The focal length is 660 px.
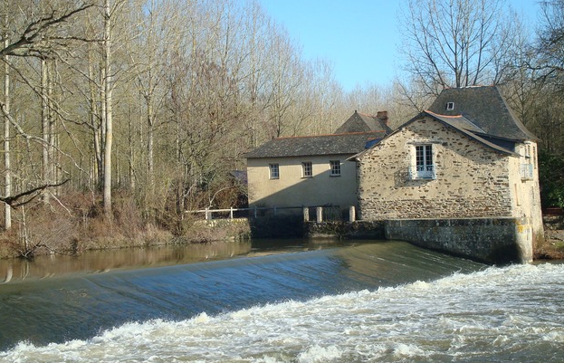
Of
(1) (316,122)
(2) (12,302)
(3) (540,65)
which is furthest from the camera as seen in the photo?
(1) (316,122)

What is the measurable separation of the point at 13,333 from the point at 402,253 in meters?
13.7

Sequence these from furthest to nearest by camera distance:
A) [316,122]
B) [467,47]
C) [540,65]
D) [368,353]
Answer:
[316,122] → [467,47] → [540,65] → [368,353]

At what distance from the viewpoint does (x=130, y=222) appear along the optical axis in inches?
1060

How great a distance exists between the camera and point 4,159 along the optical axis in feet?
68.8

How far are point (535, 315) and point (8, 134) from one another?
54.9 feet

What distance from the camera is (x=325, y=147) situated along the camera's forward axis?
3346 centimetres

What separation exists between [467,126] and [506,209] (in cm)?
571

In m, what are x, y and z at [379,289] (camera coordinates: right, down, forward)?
(2.41, 2.66, 16.33)

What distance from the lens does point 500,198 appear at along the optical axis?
24467 millimetres

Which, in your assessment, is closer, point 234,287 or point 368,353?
point 368,353

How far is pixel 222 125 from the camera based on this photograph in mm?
35399

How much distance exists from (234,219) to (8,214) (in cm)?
1048

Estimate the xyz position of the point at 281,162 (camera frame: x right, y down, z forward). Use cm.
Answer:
(-5, -96, 3367)

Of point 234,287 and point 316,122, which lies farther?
point 316,122

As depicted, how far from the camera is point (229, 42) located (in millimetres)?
45109

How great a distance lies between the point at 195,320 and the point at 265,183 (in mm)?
21868

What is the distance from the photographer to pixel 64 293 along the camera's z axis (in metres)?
13.0

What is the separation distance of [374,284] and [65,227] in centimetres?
1223

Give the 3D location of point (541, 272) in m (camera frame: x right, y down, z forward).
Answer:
(7.95, 2.77, 20.19)

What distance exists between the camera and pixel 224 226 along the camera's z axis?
29512 millimetres

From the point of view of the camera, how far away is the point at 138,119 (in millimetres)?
39017
